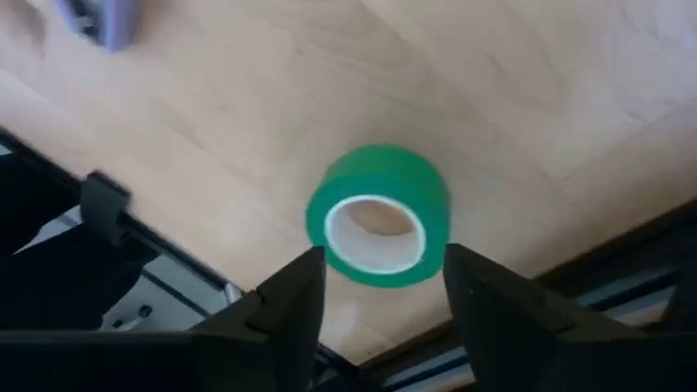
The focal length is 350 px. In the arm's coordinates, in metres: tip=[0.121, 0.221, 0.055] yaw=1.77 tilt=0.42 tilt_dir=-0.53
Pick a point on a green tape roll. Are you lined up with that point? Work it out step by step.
Green tape roll: pixel (379, 216)
Spot straight below the gripper: (402, 192)
Offset right in the image ≈ -0.012 m
Offset up in the image ≈ -0.032 m
Image right, in the arm's axes = (cos(yaw), sin(yaw)) = (cos(1.77), sin(1.77)) = (-0.198, 0.980)
Image up, in the arm's axes = (-sin(yaw), cos(yaw)) = (-0.980, -0.198)
Move = offset right × image right + offset up × image up = -0.012 × (-0.198, 0.980) + (-0.032) × (-0.980, -0.198) = (0.034, -0.005) m
Target = tip + move = (0.121, 0.221) + (0.034, -0.005) = (0.155, 0.216) m
Length of the move = √(0.034² + (-0.005)²) = 0.034 m
Lined up (within 0.02 m)? 0.034 ≥ 0.02, so no
